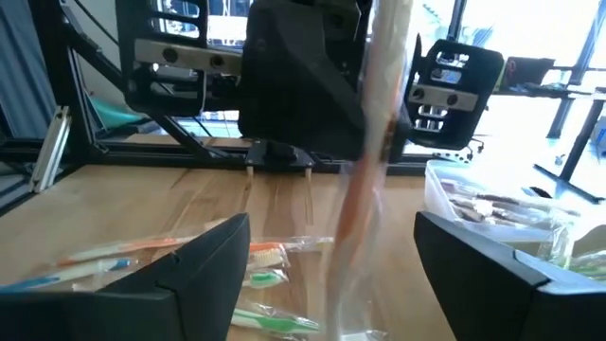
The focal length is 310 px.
Query: Quick one: depth of the toothbrush at (365, 180)?
[a] 6.1 cm
[b] 8.6 cm
Result: [b]
Query: Quick one: depth of point (27, 128)?
[a] 131.4 cm
[b] 234.8 cm
Result: [b]
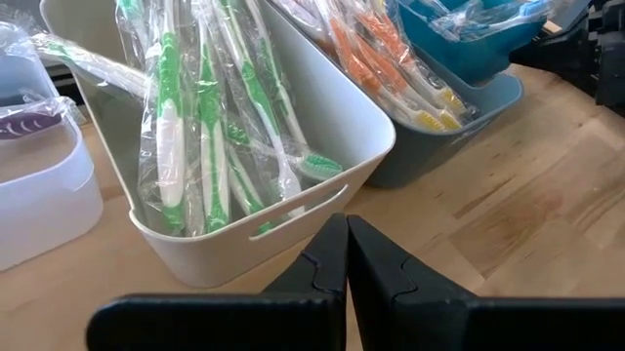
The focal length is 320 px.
Query: Quick one: depth of point (44, 214)?
[a] 24.8 cm
[b] 15.4 cm
Result: [b]
Query: Quick one: depth of the beige bin at (322, 185)?
[a] 14.6 cm
[b] 3.4 cm
[c] 5.6 cm
[d] 9.0 cm
Result: [a]
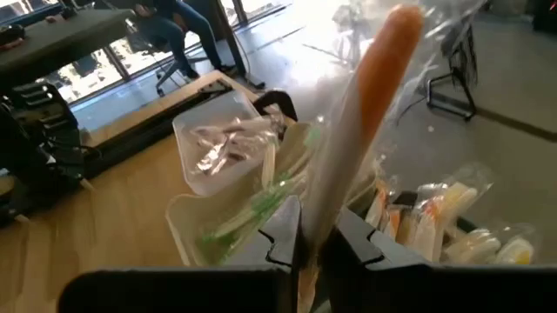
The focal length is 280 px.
Query: Quick one: depth of the orange-handled toothbrush at (370, 96)?
[a] 5.9 cm
[b] 4.2 cm
Result: [a]
Query: Quick one: depth of point (467, 156)?
[a] 303.7 cm
[b] 142.4 cm
Result: [b]
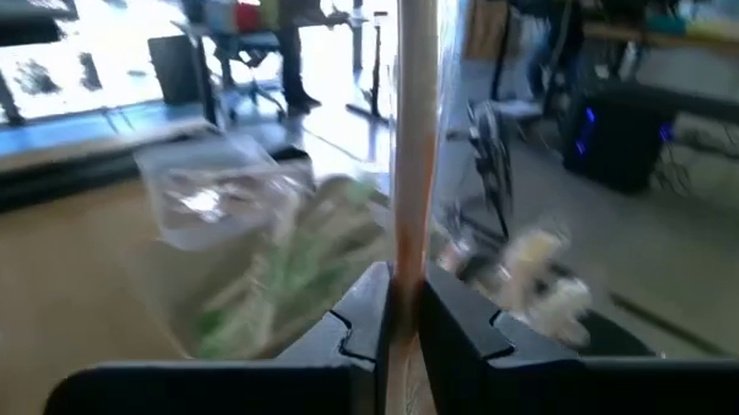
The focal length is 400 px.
Query: Quick one: depth of point (487, 76)?
[a] 294.0 cm
[b] 427.0 cm
Result: [b]
Query: Quick one: depth of point (121, 298)?
[a] 11.7 cm
[b] 33.8 cm
[c] 19.8 cm
Result: [b]
